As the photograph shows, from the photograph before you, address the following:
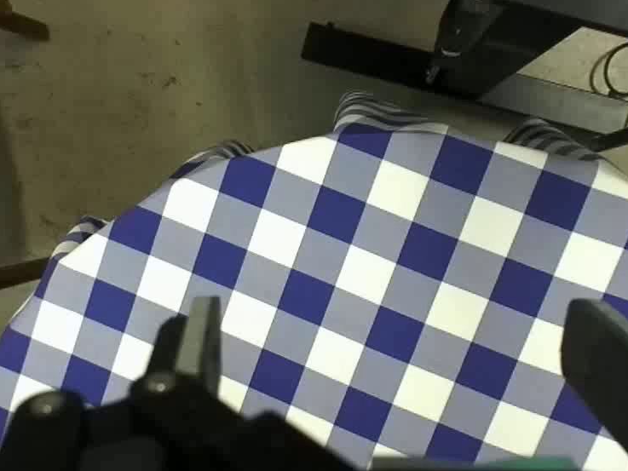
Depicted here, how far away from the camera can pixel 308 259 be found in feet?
1.906

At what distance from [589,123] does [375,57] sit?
454 millimetres

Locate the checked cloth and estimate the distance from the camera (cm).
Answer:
(373, 284), 57.8 cm

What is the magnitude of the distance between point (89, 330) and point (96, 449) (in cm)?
53.7

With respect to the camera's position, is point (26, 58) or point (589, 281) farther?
point (26, 58)

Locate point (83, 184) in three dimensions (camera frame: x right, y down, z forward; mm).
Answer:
(-556, -123, 1475)

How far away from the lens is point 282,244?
1.909 ft

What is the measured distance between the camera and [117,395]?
60.5cm

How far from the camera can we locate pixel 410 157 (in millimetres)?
573

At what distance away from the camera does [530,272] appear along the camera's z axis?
1.862ft

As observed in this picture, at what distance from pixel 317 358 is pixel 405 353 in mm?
81

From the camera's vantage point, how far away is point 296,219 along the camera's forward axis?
0.582 m

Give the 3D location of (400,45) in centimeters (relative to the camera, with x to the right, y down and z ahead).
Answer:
(18.0, -40.2, 134.9)

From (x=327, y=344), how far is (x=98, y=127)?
1.085 meters

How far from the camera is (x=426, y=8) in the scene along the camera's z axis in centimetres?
137.7

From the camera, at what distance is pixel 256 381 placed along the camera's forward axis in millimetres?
591

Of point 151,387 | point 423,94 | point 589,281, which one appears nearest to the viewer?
point 151,387

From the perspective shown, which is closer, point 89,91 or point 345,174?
point 345,174
